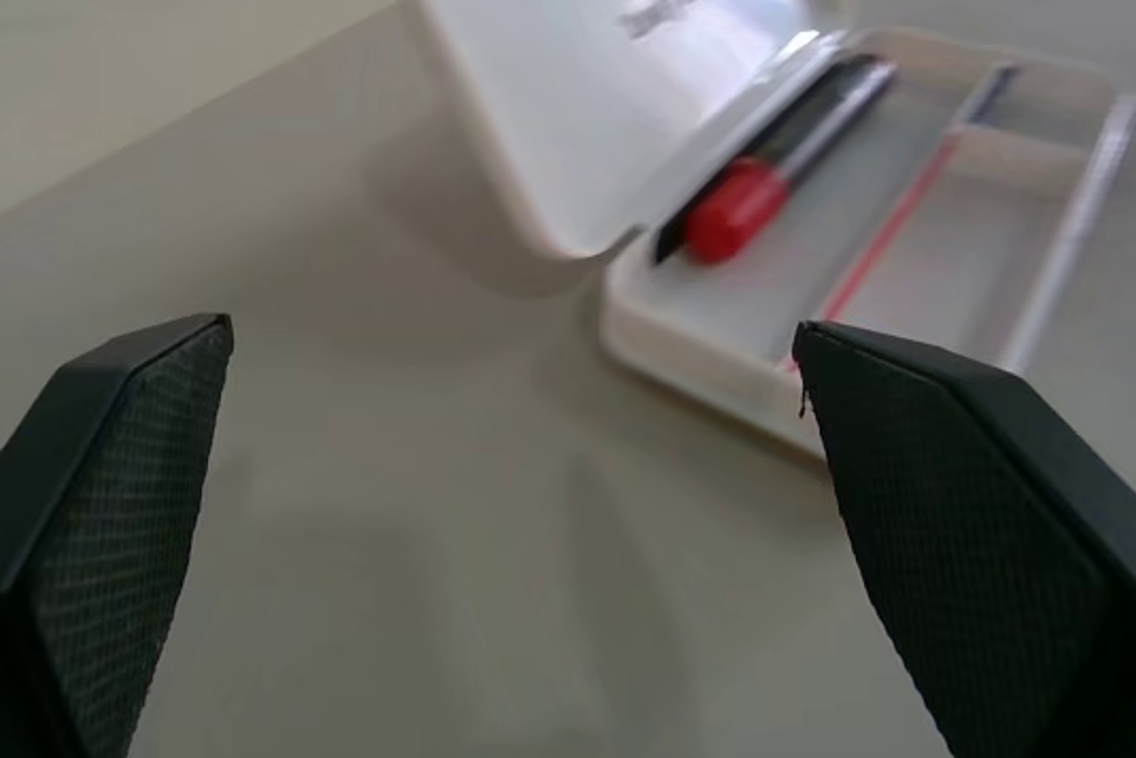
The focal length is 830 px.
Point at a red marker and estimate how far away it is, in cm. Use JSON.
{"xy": [752, 187], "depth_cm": 23.6}
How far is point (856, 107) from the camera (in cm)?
27.7
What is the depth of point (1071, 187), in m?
0.254
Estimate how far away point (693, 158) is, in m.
0.238
